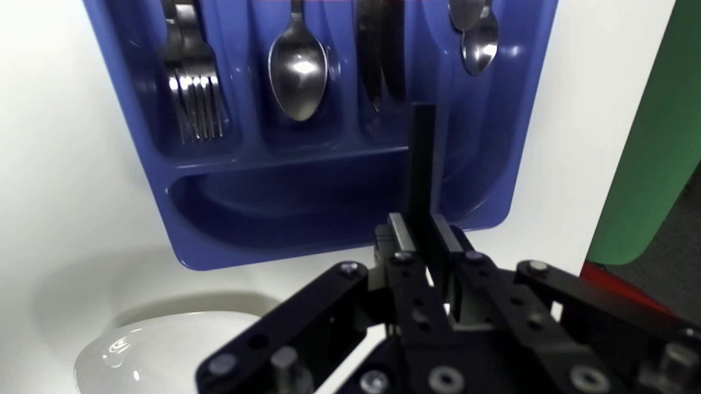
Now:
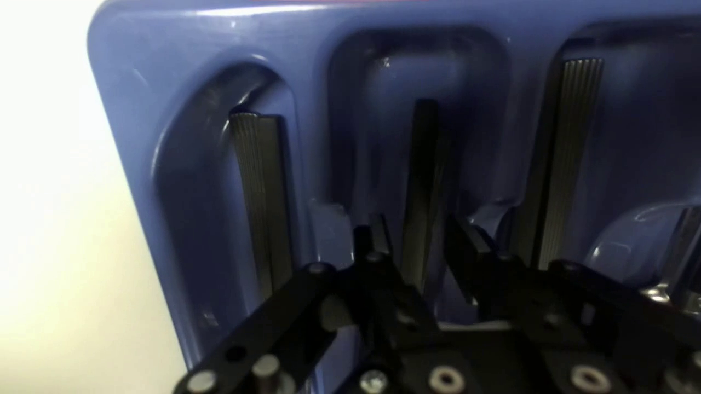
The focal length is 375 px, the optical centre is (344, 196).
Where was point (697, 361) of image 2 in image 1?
on the gripper
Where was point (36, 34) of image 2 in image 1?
out of view
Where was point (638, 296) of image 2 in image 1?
on the gripper
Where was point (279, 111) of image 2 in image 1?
out of view
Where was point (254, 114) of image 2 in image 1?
out of view
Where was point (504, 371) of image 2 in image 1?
on the gripper
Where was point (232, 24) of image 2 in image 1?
out of view
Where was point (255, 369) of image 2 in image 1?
on the gripper
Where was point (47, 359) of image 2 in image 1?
out of view
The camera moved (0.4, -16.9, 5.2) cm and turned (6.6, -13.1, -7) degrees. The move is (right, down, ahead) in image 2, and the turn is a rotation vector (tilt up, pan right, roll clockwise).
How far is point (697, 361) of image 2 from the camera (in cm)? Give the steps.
Same point in image 1: it moves with the camera, so can't triangulate
Estimated depth ≈ 8.2 cm
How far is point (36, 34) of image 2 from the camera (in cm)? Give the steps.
Same point in image 1: out of view, so can't triangulate
Estimated depth ≈ 16.7 cm
